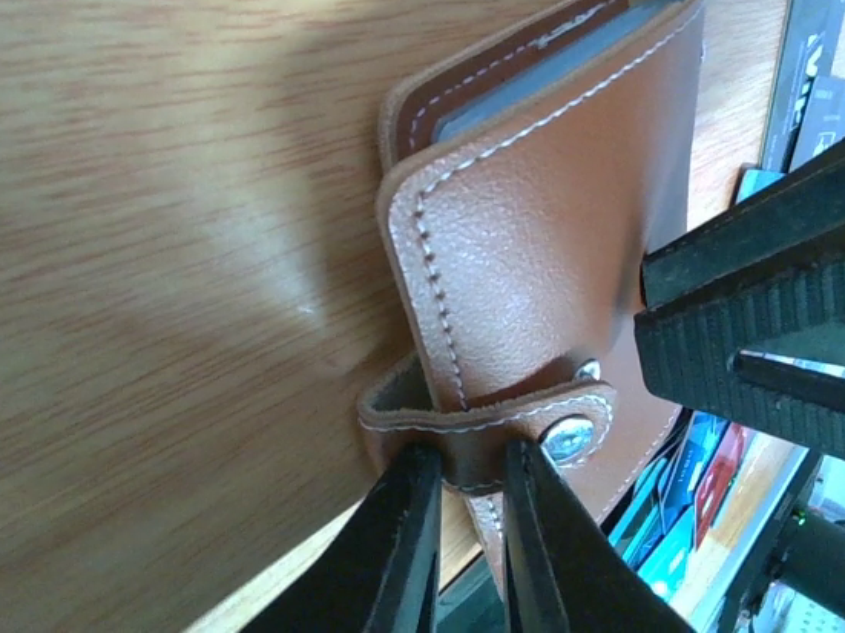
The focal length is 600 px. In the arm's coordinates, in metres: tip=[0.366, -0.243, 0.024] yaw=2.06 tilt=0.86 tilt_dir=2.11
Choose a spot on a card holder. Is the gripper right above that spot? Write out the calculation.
Card holder: at (537, 149)
Where the gripper would land: (473, 473)
Offset right in the image: about 0.007 m
Offset up in the image: about 0.051 m
Image right, in the arm's axes = (cos(yaw), sin(yaw)) = (cos(2.06), sin(2.06)) = (-0.470, 0.883)
Image up, in the arm's axes = (-sin(yaw), cos(yaw)) = (-0.883, -0.470)
Move = offset right * image right + offset up * image up = 0.007 * (-0.470, 0.883) + 0.051 * (-0.883, -0.470) = (-0.048, -0.018) m
Target = tip + move = (0.366, -0.243) + (-0.048, -0.018) = (0.318, -0.261) m
Length of the move = sqrt((-0.048)^2 + (-0.018)^2) = 0.051 m
Lined up (within 0.02 m)? 0.051 >= 0.02, so no
